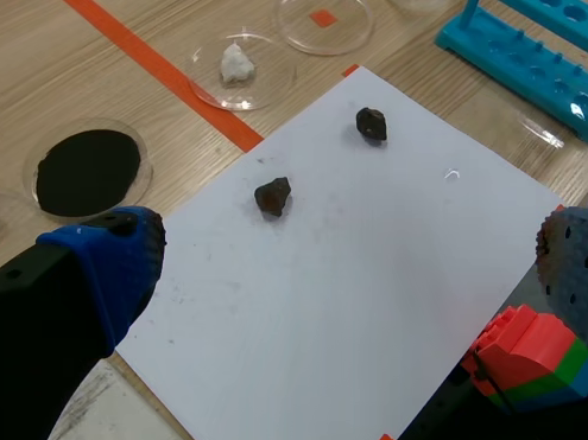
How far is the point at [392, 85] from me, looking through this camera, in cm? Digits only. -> 40.2
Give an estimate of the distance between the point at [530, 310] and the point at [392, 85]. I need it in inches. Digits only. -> 8.8
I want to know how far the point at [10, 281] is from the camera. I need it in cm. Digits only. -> 7.6
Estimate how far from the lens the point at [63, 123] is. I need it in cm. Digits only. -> 37.5
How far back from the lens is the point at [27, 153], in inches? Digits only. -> 14.2
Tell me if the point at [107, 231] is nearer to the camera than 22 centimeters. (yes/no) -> Yes.
